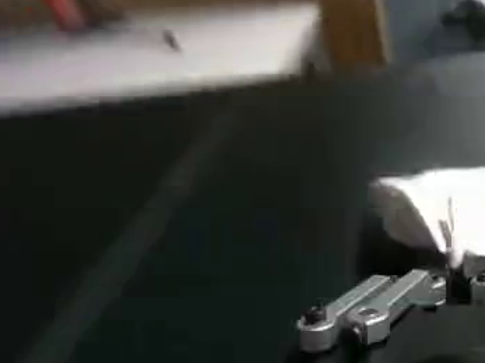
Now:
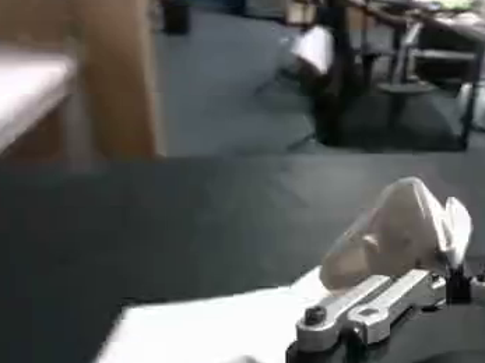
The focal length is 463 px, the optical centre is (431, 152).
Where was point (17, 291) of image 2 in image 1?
[396, 157]
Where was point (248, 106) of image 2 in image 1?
[423, 55]
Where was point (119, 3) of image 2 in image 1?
out of view
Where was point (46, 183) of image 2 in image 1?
[364, 85]
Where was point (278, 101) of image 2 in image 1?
[450, 46]
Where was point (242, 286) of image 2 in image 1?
out of view
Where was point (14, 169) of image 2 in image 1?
[334, 79]
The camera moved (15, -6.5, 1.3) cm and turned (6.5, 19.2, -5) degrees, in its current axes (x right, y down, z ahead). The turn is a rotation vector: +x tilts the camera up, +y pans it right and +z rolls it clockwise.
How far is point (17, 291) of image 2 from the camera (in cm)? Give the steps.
Same point in image 1: (396, 157)
Lens distortion: small
With the camera's turn undone = (396, 157) rotated by (-6.5, -19.2, 5) degrees = (226, 202)
Shift in x = 226 - 17 = 209 px
Pixels from centre = 226 - 431 = -205 px
Depth = (focal length × move right - pixels from centre × move ahead) / shift = (463 × 15 - (-205) × 1.3) / 209 = (6945 - (-266.5)) / 209 = 7211.5 / 209 = 34.5 cm
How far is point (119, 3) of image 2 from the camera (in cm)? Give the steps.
Same point in image 1: out of view, so can't triangulate
Estimated depth ≈ 89.4 cm
